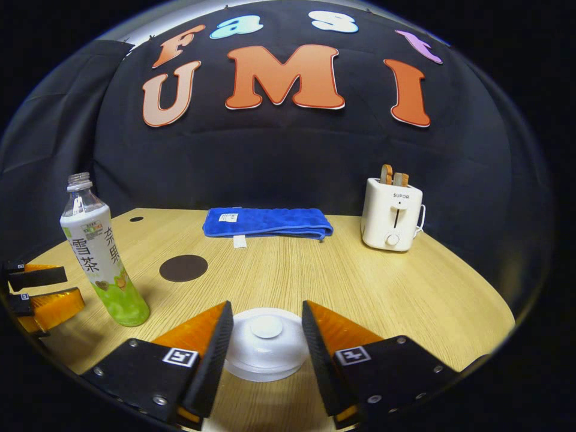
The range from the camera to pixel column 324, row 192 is 62.0 centimetres.
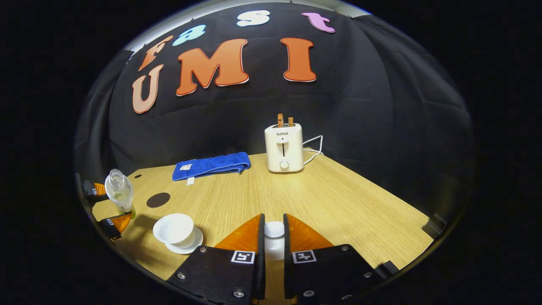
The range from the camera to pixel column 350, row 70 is 47.5 centimetres.
